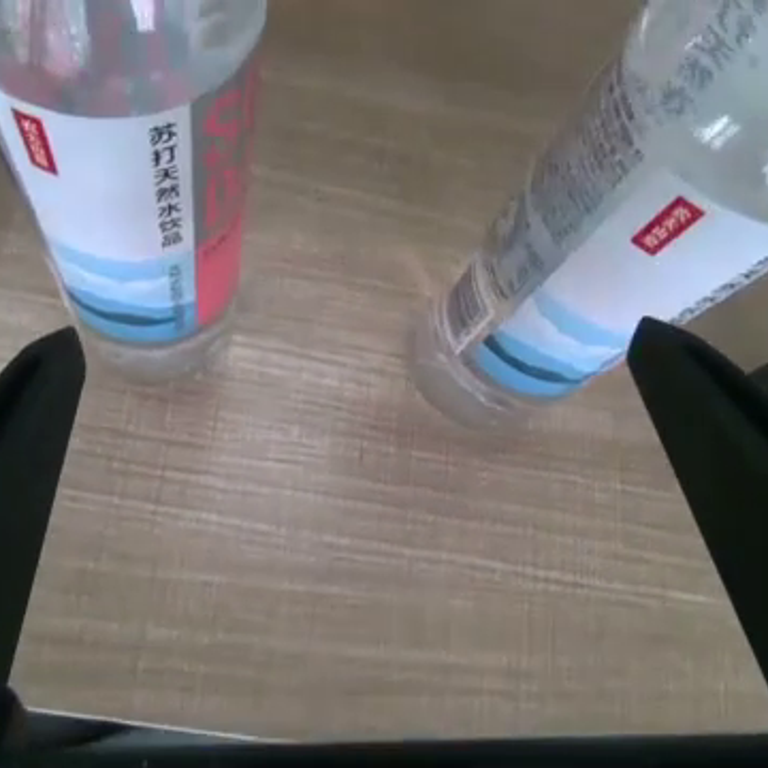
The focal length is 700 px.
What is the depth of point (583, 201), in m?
0.148
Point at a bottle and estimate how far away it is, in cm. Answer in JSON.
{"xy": [754, 126], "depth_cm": 11.5}
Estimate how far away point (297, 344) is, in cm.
26.9
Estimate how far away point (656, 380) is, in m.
0.108
